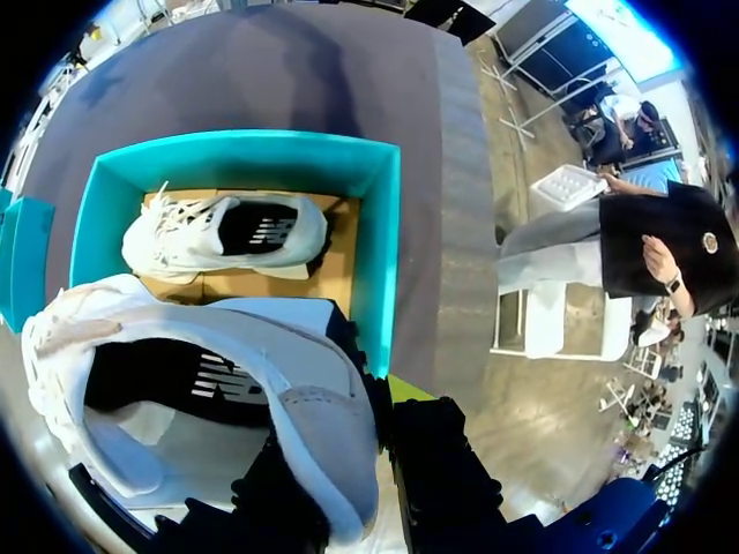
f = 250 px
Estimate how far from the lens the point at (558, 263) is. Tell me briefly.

Roughly 66.1 cm.

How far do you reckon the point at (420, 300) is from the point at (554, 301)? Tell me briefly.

Around 99.8 cm.

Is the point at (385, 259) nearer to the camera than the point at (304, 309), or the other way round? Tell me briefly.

Closer: the point at (304, 309)

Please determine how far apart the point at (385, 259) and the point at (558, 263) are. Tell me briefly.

About 79.7 cm, straight-line.

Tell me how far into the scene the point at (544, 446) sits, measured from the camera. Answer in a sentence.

The point at (544, 446) sits about 153.4 cm away.

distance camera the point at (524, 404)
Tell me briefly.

Looks like 140.6 cm.

